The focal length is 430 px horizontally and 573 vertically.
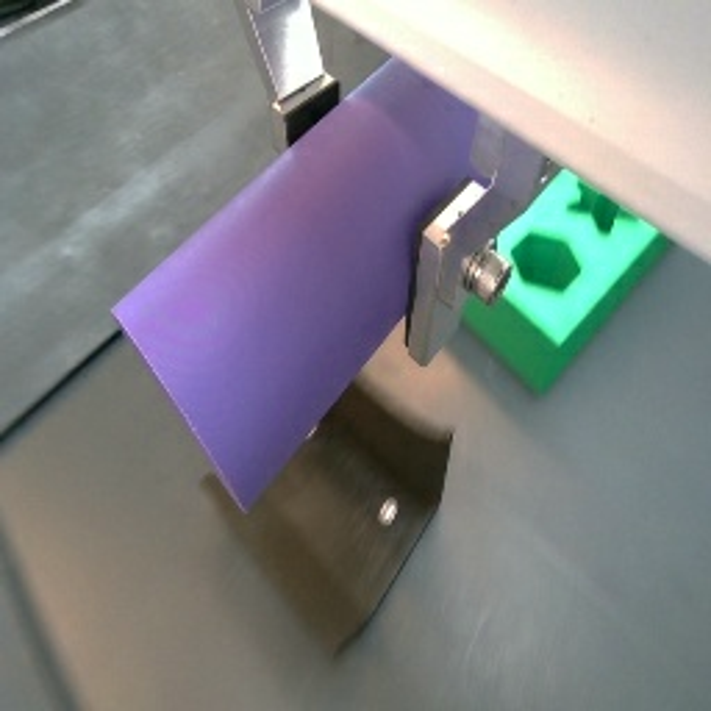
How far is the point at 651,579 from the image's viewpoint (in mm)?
268

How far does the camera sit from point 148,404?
358mm

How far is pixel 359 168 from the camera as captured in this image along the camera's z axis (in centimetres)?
11.2

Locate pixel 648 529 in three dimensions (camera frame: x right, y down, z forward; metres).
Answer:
(0.198, 0.086, 0.282)

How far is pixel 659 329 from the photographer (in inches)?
14.06

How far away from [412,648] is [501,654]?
0.052 m

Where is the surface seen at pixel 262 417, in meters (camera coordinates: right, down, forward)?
(-0.020, 0.011, 0.100)

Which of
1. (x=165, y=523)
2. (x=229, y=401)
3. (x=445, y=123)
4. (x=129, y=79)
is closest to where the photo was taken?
(x=229, y=401)

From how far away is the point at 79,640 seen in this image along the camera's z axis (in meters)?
0.276

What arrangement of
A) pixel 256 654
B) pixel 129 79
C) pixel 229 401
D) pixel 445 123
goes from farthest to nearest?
1. pixel 129 79
2. pixel 256 654
3. pixel 445 123
4. pixel 229 401

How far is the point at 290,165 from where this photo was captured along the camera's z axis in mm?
115

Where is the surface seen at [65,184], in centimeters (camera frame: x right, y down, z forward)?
(-24.9, -11.3, 37.9)

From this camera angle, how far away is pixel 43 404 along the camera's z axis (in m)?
0.366

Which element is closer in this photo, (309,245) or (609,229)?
(309,245)

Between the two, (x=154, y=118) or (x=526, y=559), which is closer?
(x=526, y=559)

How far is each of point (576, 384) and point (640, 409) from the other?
46 millimetres

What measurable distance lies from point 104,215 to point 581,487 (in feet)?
1.404

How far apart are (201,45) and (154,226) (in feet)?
0.508

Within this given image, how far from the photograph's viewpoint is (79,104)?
0.388m

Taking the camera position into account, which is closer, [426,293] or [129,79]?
[426,293]

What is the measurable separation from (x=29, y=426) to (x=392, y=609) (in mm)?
314

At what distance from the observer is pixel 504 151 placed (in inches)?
3.70
